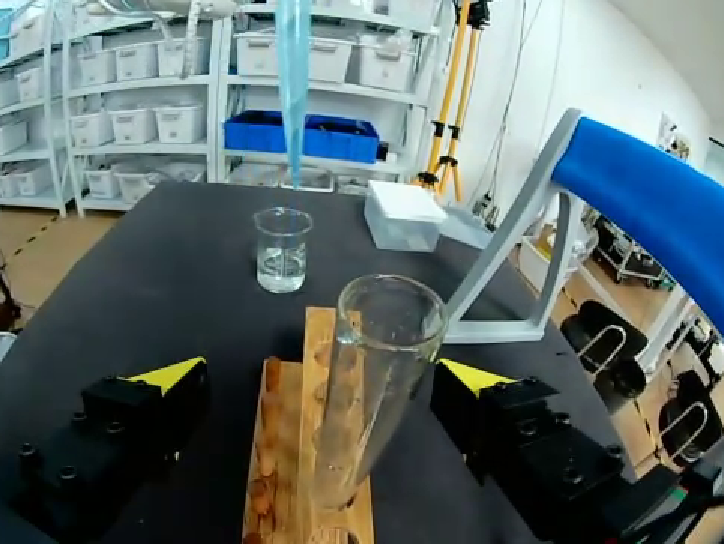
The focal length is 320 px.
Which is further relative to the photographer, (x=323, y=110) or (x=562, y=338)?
(x=323, y=110)

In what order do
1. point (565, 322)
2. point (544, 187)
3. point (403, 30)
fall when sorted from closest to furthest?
point (544, 187), point (565, 322), point (403, 30)

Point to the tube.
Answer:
(380, 352)

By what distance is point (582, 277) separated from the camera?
7.405 ft

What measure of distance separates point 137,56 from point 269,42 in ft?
2.815

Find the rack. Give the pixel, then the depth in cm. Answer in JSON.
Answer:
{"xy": [287, 504], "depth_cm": 16.2}

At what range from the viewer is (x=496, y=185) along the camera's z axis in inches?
97.51

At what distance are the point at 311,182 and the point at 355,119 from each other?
22.21 inches

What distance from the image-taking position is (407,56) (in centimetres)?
132.3

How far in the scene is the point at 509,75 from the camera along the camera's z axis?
192.2 centimetres

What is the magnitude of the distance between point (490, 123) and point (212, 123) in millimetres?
1992

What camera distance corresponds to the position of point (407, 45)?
4.055 feet

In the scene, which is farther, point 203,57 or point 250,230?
point 203,57

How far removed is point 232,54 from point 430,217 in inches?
64.62

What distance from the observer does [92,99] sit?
4.898ft

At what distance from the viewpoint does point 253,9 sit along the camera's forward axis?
1.132 metres

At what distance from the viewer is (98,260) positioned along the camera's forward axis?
12.85 inches

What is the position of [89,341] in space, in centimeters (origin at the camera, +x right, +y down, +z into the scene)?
(-27.5, 7.9, 23.0)

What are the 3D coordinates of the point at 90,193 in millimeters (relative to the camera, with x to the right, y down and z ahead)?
(-1974, -558, 1640)
